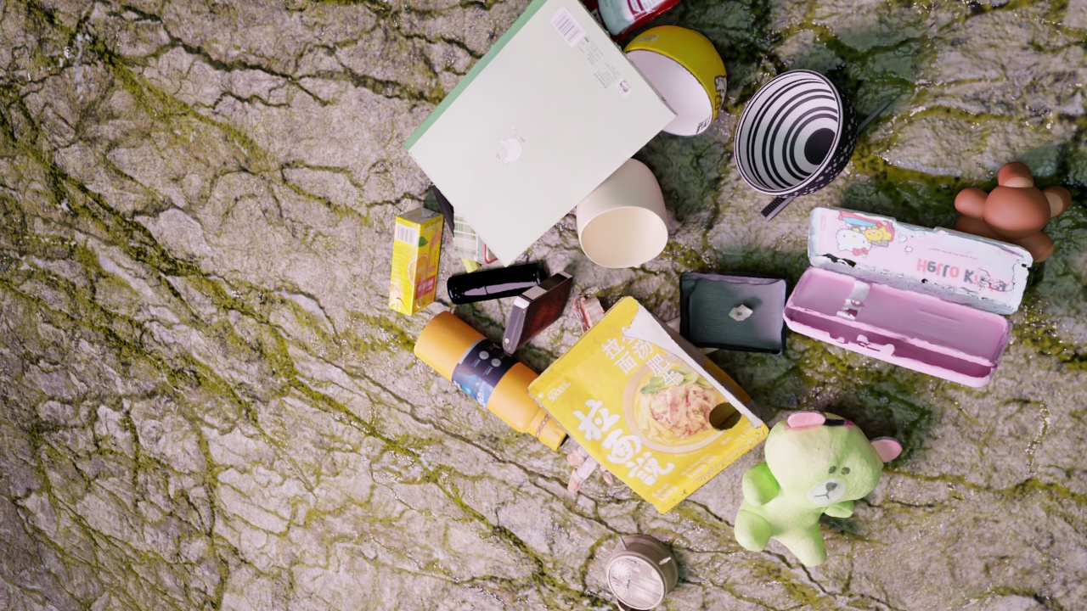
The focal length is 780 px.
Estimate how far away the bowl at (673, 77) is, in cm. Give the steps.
Opposite edges: (655, 26), (706, 130)
True span ≈ 11.8 cm
Apparent span = sqrt((706 - 655)^2 + (130 - 26)^2) = 116 px
Distance from the camera = focal length * true span / apparent span = 780 * 11.8 / 116 = 79.3 cm
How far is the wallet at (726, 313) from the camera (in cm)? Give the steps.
Opposite edges: (680, 311), (783, 311)
True span ≈ 11.3 cm
Apparent span = 783 - 680 = 103 px
Distance from the camera = focal length * true span / apparent span = 780 * 11.3 / 103 = 85.6 cm
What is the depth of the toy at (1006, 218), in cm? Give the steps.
Opposite edges: (954, 201), (1053, 242)
True span ≈ 10.0 cm
Apparent span = sqrt((1053 - 954)^2 + (242 - 201)^2) = 107 px
Distance from the camera = focal length * true span / apparent span = 780 * 10.0 / 107 = 72.9 cm
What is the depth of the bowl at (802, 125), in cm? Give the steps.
Opposite edges: (795, 70), (795, 195)
True span ≈ 12.3 cm
Apparent span = 195 - 70 = 125 px
Distance from the camera = focal length * true span / apparent span = 780 * 12.3 / 125 = 76.8 cm
